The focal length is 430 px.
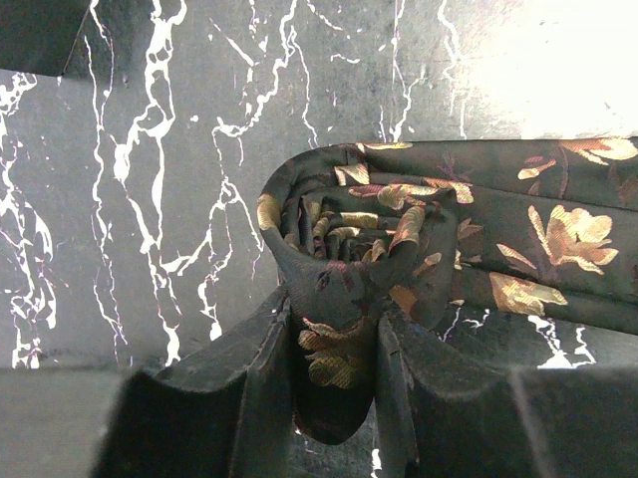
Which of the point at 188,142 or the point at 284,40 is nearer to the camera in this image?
the point at 284,40

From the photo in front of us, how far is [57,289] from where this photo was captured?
0.962 feet

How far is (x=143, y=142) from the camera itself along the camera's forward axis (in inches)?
9.40

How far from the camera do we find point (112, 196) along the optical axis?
256 mm

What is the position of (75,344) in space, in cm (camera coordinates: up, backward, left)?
(-7.1, -29.7, 16.5)

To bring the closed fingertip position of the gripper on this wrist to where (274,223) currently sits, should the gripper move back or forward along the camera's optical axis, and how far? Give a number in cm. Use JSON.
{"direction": "back", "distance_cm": 1.9}

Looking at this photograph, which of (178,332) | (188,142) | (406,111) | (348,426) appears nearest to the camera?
(348,426)

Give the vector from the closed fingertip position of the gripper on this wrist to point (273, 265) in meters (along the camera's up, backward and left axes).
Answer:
(0.006, -0.071, 0.028)

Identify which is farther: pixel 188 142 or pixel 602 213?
pixel 188 142

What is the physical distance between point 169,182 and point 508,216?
172 mm

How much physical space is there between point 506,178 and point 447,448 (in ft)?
0.453

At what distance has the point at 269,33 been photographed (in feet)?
0.644

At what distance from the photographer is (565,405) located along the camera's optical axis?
0.031 m

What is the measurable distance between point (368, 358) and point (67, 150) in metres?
0.238

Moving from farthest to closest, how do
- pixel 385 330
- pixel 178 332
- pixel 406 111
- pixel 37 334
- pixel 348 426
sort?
pixel 37 334 → pixel 178 332 → pixel 406 111 → pixel 348 426 → pixel 385 330

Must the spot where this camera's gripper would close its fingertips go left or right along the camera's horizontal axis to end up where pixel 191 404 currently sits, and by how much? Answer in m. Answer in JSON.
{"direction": "left", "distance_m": 0.018}

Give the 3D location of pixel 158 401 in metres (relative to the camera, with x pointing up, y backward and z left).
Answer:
(-0.015, -0.040, 0.015)

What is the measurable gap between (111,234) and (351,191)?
165 mm

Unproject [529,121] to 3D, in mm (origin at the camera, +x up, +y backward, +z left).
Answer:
(45, -160, -81)

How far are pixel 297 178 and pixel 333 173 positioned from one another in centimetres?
1.7

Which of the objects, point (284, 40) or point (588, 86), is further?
point (284, 40)

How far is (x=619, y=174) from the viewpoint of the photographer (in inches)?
5.90

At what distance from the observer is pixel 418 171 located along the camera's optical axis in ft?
0.584

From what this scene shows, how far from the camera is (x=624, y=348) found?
0.162 meters

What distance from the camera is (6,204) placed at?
0.297 metres

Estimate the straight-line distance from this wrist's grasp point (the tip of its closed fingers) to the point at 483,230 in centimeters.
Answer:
6.9

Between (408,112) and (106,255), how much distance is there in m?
0.199
